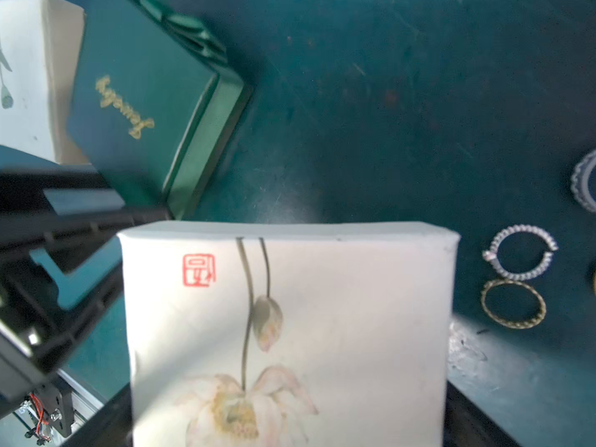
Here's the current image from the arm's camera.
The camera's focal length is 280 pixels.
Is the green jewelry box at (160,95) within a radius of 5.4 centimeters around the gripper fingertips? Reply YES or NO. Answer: NO
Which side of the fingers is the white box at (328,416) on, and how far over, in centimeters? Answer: Right: 0.8 centimeters
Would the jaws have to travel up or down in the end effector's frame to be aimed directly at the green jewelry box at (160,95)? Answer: Up
